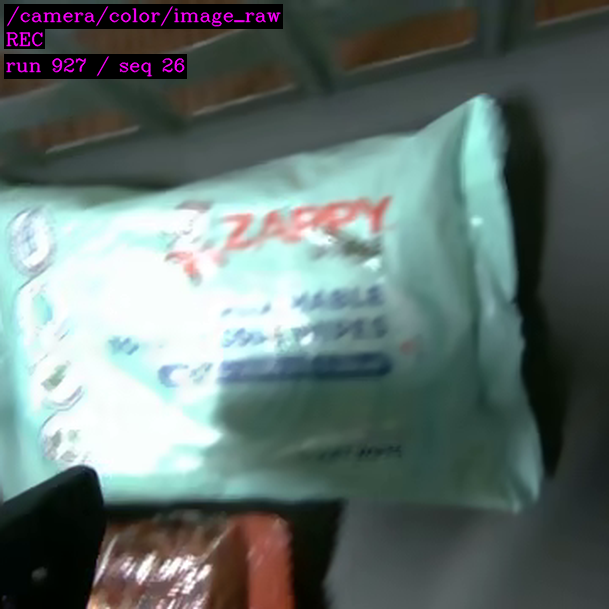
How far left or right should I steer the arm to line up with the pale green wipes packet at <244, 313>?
Probably 0.9 in to the left.
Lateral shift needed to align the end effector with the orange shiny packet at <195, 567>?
1.3 in to the left, more or less.
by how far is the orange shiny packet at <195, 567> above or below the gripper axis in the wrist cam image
You need 1.0 in down.
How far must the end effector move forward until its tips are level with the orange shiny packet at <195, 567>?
Close to 0.3 in.
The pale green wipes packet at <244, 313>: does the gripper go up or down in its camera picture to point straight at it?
Up, in the image.
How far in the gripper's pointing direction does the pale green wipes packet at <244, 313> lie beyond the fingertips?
Around 1.1 in forward.
